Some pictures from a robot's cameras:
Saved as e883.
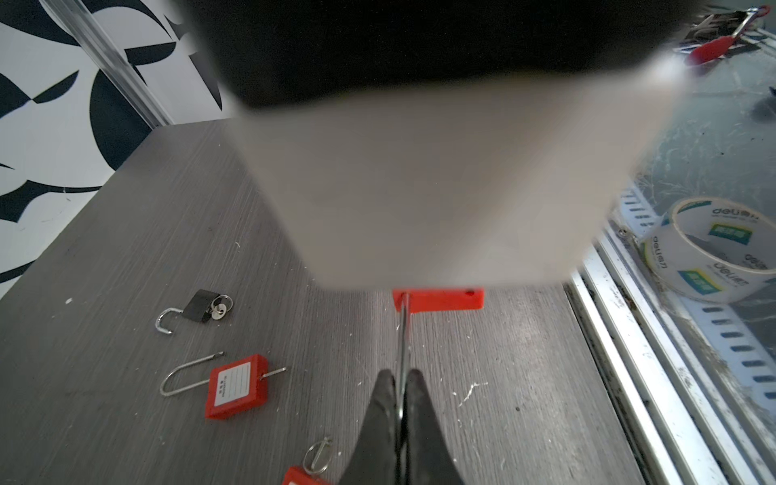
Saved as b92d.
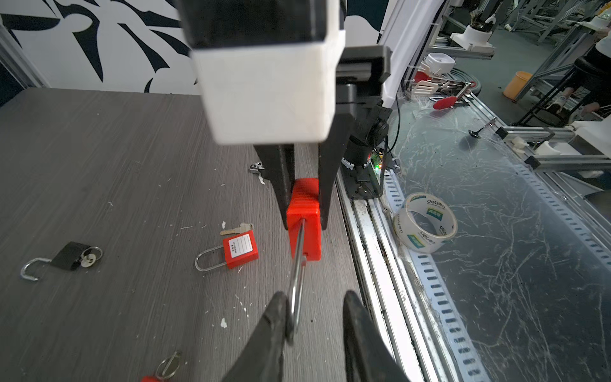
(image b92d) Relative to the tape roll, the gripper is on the left.
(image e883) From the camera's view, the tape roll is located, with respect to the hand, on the right.
